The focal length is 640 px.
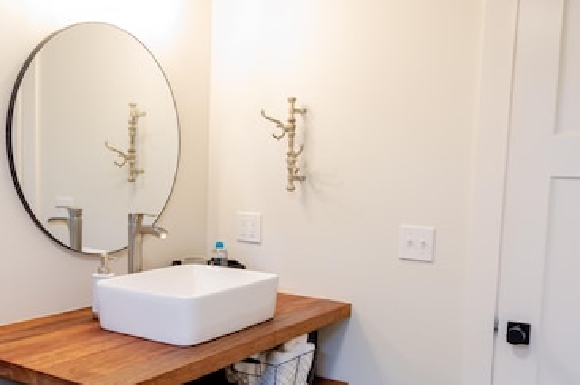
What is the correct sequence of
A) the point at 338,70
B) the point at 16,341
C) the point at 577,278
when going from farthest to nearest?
the point at 338,70 → the point at 577,278 → the point at 16,341

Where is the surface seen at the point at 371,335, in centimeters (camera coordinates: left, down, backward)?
(-28, 50, -224)

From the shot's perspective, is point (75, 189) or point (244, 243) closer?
point (75, 189)

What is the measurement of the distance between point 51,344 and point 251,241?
1.02 m

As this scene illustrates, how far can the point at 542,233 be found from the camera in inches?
77.3

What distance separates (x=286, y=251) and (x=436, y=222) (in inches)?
22.9

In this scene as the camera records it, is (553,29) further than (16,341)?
Yes

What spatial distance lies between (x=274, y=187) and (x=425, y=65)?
69cm

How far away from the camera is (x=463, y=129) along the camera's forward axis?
208 centimetres

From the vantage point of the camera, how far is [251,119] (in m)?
2.48

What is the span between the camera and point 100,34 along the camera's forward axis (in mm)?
2065

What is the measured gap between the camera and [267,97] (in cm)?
244

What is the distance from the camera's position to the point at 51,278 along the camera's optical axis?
1927 millimetres

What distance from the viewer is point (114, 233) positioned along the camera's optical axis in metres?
2.14

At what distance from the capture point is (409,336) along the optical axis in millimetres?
2166

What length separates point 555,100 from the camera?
1953 mm

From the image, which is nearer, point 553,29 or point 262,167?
point 553,29

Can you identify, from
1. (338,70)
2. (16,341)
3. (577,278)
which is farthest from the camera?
(338,70)

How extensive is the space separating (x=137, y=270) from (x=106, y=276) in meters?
0.19

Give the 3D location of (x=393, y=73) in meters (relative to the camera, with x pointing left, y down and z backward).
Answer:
(-0.34, -0.39, -2.20)

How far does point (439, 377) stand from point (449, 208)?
56 centimetres

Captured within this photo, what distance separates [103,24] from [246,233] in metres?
0.94

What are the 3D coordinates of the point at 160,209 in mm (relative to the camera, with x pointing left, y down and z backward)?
(484, 65, -2342)
